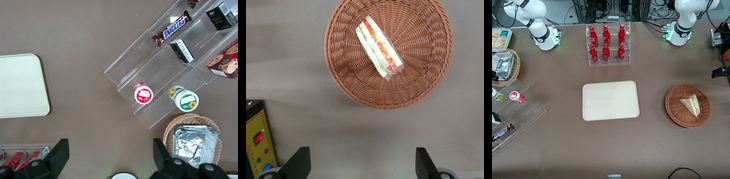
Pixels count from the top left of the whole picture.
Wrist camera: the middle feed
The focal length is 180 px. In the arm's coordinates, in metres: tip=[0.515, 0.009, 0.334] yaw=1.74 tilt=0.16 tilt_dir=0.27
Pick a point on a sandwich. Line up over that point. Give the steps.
Sandwich: pixel (378, 47)
Where the gripper would land: (370, 73)
Offset right in the image ≈ 0.021 m
Offset up in the image ≈ 0.074 m
Image right, in the arm's axes = (cos(yaw), sin(yaw)) = (cos(1.74), sin(1.74)) = (-0.168, 0.986)
Image up, in the arm's axes = (-sin(yaw), cos(yaw)) = (-0.986, -0.168)
Move = offset right * image right + offset up * image up = 0.021 * (-0.168, 0.986) + 0.074 * (-0.986, -0.168) = (-0.076, 0.008) m
Target = tip + move = (0.515, 0.009) + (-0.076, 0.008) = (0.439, 0.017) m
Distance to move = sqrt((-0.076)^2 + 0.008^2) = 0.076 m
Already lined up (within 0.02 m)? 0.076 >= 0.02, so no
